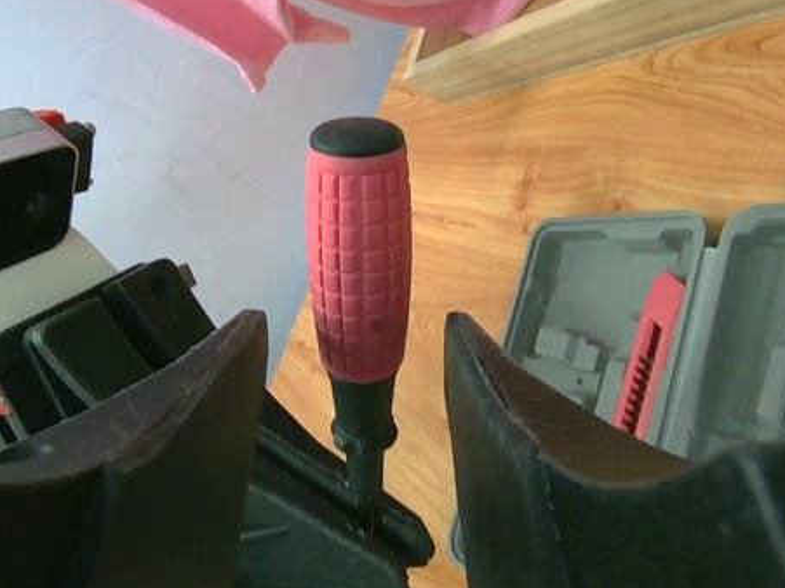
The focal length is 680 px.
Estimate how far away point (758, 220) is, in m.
0.282
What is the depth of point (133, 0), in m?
0.431
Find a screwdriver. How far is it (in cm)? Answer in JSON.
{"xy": [359, 192], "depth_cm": 13.0}
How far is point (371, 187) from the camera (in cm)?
13.0
